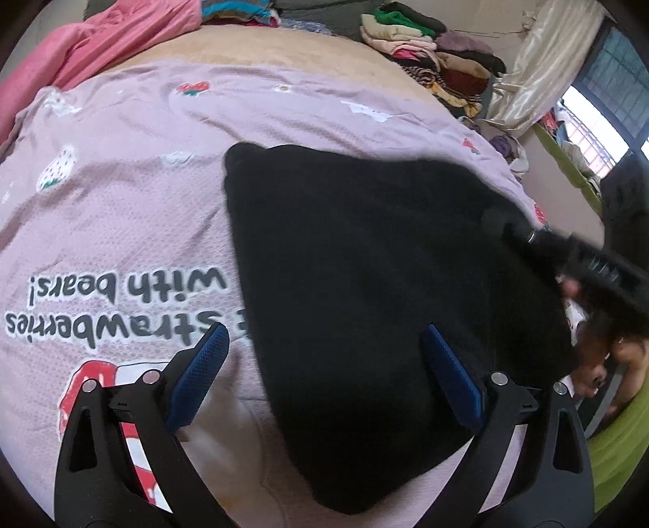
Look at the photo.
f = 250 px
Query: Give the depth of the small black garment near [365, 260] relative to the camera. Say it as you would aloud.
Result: One hundred thirty-six millimetres
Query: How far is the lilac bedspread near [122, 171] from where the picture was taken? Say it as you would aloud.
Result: One hundred fifty-six millimetres
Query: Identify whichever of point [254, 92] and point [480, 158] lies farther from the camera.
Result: Point [480, 158]
